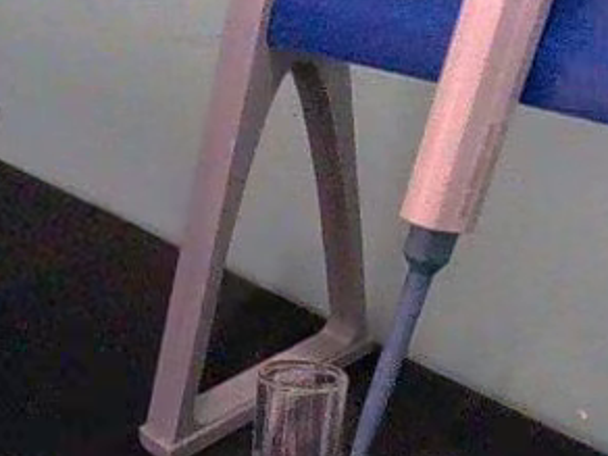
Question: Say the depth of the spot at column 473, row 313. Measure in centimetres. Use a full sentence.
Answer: Seen from the camera, the spot at column 473, row 313 lies at a depth of 47.5 centimetres.

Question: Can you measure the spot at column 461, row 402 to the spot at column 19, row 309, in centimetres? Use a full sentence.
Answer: Between the spot at column 461, row 402 and the spot at column 19, row 309, the distance is 29.2 centimetres.

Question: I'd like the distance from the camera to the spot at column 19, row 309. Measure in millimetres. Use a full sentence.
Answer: The depth of the spot at column 19, row 309 is 537 millimetres.

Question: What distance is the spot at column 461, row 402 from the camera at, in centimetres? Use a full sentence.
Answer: The spot at column 461, row 402 lies at roughly 46.8 centimetres from the camera.

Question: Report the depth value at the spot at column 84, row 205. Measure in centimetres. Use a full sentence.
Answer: The spot at column 84, row 205 is at a depth of 70.0 centimetres.

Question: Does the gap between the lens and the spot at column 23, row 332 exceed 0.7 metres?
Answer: no

